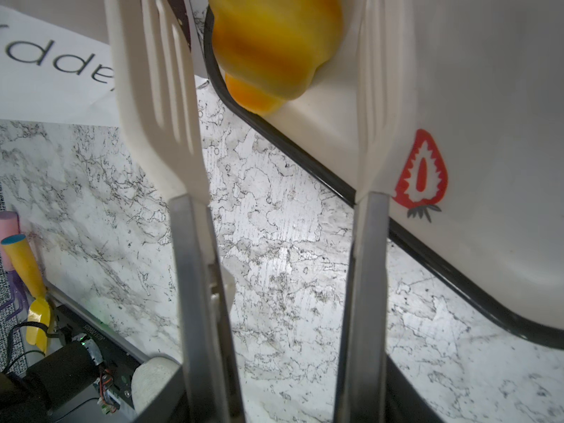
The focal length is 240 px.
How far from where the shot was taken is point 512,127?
0.104 meters

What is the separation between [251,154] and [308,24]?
0.090 meters

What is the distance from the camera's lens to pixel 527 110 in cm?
10.1

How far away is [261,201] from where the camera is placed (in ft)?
0.597

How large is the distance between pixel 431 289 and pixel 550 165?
0.080 m

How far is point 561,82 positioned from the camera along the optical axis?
0.094 meters

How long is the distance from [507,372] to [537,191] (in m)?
0.097

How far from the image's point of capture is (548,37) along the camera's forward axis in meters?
0.093

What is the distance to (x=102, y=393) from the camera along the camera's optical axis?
364 mm

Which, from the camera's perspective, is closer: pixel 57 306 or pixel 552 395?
pixel 552 395

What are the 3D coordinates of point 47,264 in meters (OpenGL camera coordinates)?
(-0.377, -0.079, -0.398)

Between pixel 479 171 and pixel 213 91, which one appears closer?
pixel 479 171

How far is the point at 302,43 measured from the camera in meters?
0.109

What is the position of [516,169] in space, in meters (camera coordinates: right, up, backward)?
(0.111, 0.019, -0.107)

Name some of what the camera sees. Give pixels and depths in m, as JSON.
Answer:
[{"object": "yellow scoop", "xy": [26, 267], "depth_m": 0.382}, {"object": "printed strawberry", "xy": [420, 171], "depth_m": 0.125}, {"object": "tray", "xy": [512, 110], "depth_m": 0.103}, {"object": "bag", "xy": [35, 84], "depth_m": 0.129}, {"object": "marble table", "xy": [284, 237], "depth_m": 0.179}, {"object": "blurred orange bread", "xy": [274, 47], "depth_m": 0.110}]

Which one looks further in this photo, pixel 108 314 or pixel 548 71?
pixel 108 314

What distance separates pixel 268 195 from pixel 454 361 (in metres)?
0.155

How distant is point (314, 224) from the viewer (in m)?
0.165
